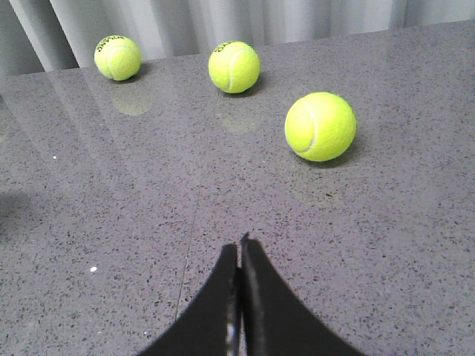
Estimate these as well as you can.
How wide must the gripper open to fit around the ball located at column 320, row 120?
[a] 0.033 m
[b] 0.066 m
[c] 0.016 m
b
